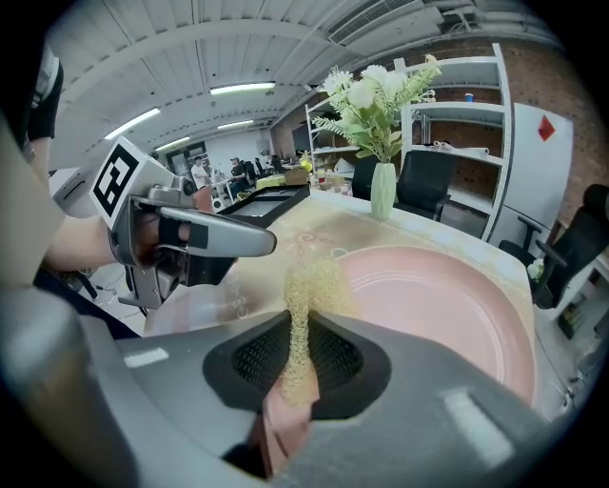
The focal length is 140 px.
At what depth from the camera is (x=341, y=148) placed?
2150mm

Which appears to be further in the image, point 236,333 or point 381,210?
point 381,210

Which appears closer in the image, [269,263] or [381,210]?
[269,263]

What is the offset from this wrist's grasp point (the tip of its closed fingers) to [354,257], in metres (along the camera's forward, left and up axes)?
(0.066, -0.074, 0.030)

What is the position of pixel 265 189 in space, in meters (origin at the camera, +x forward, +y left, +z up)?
(0.631, 0.165, 0.230)

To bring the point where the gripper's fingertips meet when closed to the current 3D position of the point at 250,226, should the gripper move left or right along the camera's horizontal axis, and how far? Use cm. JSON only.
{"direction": "left", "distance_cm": 3.9}

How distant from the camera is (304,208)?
445 millimetres

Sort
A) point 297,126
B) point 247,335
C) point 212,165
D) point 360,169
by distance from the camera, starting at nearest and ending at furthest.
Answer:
1. point 247,335
2. point 360,169
3. point 297,126
4. point 212,165

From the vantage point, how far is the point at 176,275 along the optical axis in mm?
117

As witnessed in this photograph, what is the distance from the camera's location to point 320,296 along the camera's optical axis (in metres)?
0.111

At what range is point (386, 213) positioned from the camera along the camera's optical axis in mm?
304

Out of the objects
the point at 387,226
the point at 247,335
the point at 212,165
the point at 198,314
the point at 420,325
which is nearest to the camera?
the point at 247,335

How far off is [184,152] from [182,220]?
6220 mm

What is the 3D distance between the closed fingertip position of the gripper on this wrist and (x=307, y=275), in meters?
0.029

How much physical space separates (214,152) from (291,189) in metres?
5.569

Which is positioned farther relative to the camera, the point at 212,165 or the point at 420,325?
the point at 212,165

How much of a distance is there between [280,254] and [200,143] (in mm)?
6173

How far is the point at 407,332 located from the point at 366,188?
1395mm

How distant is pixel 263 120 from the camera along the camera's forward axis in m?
4.265

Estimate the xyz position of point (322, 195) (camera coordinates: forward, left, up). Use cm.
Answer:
(53.8, -8.2, 16.8)

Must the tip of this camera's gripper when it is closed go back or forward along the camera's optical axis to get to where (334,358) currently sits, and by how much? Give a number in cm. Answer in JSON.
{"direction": "back", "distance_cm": 3.9}

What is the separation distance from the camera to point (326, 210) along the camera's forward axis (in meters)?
0.405

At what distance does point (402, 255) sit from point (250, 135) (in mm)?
6202

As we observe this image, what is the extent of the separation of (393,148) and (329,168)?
271.5 centimetres

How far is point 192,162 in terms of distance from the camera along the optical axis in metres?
3.954

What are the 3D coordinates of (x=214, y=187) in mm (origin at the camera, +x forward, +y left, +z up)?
(3666, 2501, 1504)

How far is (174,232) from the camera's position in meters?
0.097
